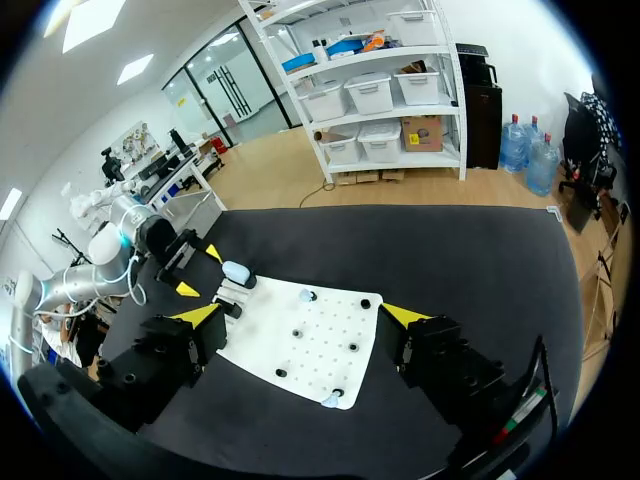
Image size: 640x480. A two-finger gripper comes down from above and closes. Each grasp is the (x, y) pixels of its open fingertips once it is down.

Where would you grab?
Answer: [[320, 394], [351, 400]]

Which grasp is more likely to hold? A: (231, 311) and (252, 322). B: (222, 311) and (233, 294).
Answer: A

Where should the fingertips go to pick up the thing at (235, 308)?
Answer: [[232, 334], [251, 298]]

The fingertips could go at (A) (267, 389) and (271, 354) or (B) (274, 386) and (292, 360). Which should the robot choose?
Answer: B

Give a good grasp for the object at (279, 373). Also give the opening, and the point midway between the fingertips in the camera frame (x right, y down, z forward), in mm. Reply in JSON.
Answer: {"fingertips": [[283, 362], [283, 384]], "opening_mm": 32, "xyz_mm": [-31, 184, 232]}

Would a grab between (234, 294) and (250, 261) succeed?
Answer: Yes

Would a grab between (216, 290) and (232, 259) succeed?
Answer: No

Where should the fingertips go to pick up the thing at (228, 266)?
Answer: [[235, 288], [247, 265]]

